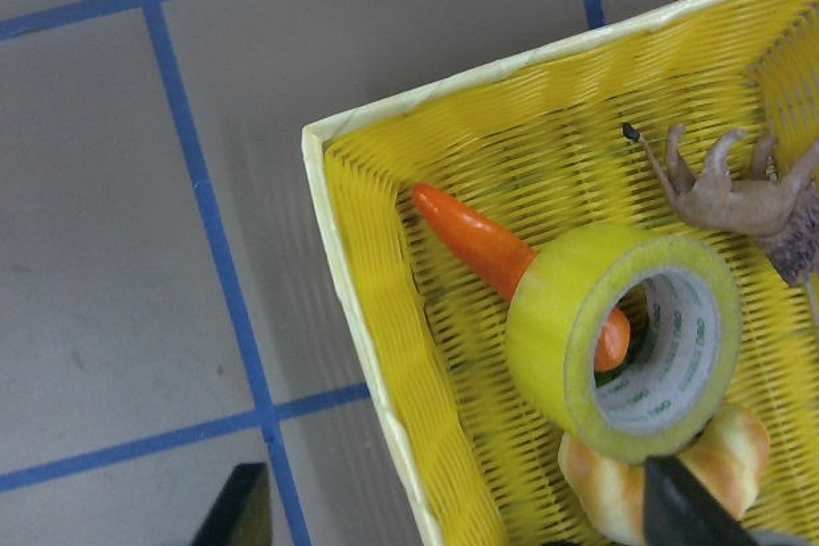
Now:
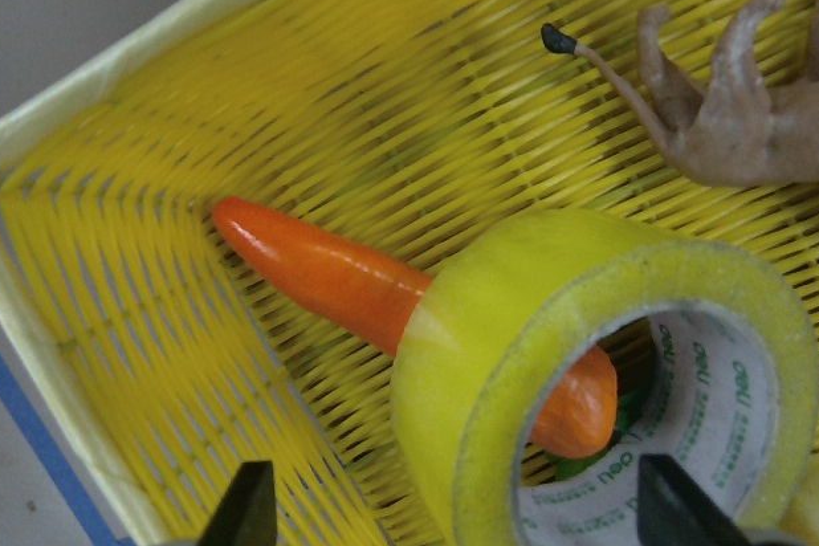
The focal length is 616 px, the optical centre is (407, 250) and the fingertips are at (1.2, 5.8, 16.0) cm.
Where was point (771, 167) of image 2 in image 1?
[727, 220]
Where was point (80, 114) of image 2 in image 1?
[389, 117]
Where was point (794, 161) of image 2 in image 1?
[739, 218]
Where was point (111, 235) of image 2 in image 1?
[362, 190]
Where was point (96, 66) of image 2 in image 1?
[413, 95]
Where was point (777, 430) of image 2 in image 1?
[717, 357]
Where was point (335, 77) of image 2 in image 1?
[498, 128]
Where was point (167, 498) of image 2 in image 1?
[381, 347]
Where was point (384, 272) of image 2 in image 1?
[511, 242]
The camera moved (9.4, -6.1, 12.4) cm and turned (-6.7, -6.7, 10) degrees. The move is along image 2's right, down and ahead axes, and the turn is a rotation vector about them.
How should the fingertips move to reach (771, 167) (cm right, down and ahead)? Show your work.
In image 1: (727, 220)
Lens distortion: small
Corrected for the turn = (727, 220) rotated by (6.7, 6.7, -10) degrees = (814, 75)
Disparity in y = 75 − 167 = -92 px
Pixels from centre = 75 − 250 = -175 px
Depth = (focal length × move down − pixels from centre × move ahead) ÷ disparity = (616 × (-6.1) − (-175) × 12.4) ÷ (-92) = (-3757.6 − (-2170)) ÷ (-92) = -1587.6 ÷ (-92) = 17.3 cm
Right of the camera = (x − centre x) × depth ÷ focal length = (771 − 407) × 17.3 ÷ 616 = 10.2 cm
Down from the camera = (y − centre y) × depth ÷ focal length = (167 − 250) × 17.3 ÷ 616 = -2.3 cm
Offset = (right, down, depth) − fingertips = (10.2, -2.3, 17.3) − (1.2, 5.8, 16.0) = (9.0, -8.1, 1.3) cm
Between the fingers? no
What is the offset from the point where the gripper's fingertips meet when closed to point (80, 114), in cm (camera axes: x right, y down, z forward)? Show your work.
In image 1: (389, 117)
Lens distortion: small
Corrected for the turn = (389, 117) rotated by (6.7, 6.7, -10) degrees = (431, 38)
Disparity in x = 431 − 80 = 351 px
Pixels from centre = 431 − 407 = 24 px
Depth = (focal length × move right − pixels from centre × move ahead) ÷ disparity = (616 × 9.4 − 24 × 12.4) ÷ 351 = (5790.4 − 297.6) ÷ 351 = 5492.8 ÷ 351 = 15.6 cm
Right of the camera = (x − centre x) × depth ÷ focal length = (80 − 407) × 15.6 ÷ 616 = -8.3 cm
Down from the camera = (y − centre y) × depth ÷ focal length = (114 − 250) × 15.6 ÷ 616 = -3.4 cm
Offset = (right, down, depth) − fingertips = (-8.3, -3.4, 15.6) − (1.2, 5.8, 16.0) = (-9.5, -9.2, -0.4) cm
Between the fingers? no
